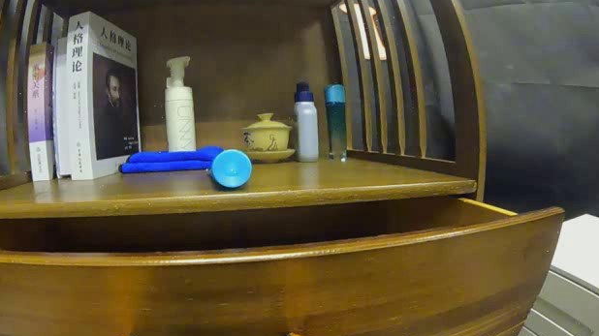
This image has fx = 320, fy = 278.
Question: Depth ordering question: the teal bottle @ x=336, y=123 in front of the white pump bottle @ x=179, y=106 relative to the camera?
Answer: no

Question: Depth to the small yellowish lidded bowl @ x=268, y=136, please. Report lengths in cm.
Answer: Roughly 44.9 cm.

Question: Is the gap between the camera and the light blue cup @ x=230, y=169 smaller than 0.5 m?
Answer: yes

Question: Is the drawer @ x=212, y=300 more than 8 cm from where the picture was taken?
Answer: yes

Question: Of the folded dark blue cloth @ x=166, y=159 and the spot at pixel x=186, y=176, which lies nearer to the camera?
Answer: That's the spot at pixel x=186, y=176.

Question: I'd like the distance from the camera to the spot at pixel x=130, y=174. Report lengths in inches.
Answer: 14.5 in.

